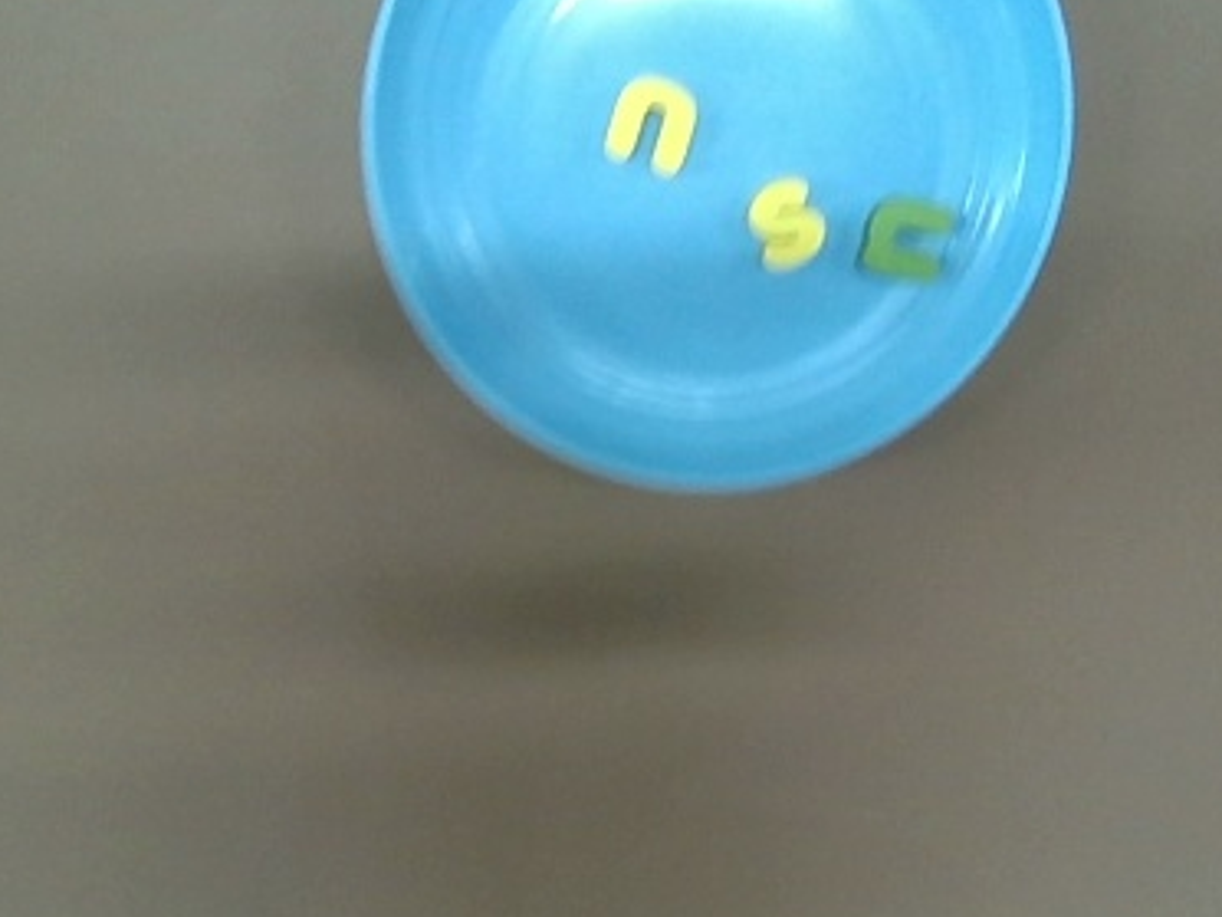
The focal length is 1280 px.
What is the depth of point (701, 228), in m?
0.381
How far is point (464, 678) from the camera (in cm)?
44.2
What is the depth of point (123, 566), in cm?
42.4
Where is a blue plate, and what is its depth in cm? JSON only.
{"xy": [721, 110], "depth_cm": 36.9}
